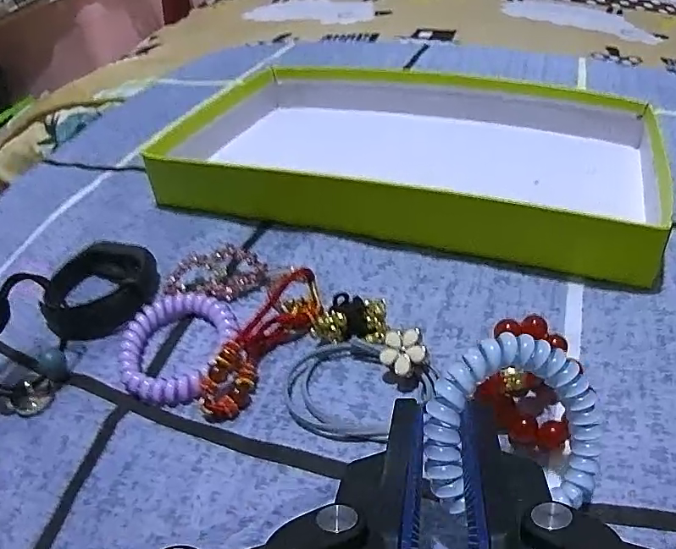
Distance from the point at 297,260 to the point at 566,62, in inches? 14 inches
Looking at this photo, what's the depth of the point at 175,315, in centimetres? 22 centimetres
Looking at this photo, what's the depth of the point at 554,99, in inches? 12 inches
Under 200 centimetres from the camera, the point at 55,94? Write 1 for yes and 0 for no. 1
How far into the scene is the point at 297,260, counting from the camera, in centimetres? 24 centimetres
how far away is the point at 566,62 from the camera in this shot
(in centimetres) 43 centimetres
